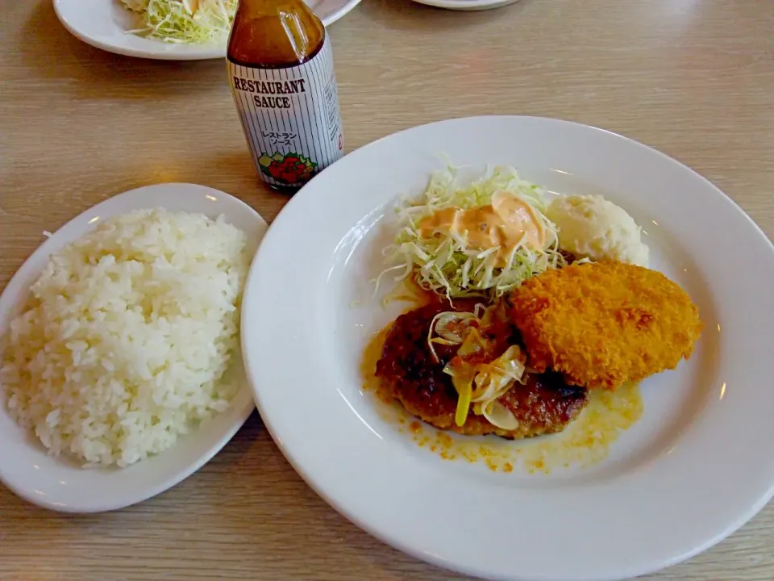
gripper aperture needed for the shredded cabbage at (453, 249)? 0.094 meters.
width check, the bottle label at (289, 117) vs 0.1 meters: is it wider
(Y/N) N.
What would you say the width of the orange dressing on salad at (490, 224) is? 0.036 meters.
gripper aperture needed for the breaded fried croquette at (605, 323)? 0.060 meters.
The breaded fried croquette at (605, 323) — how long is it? 0.090 meters.
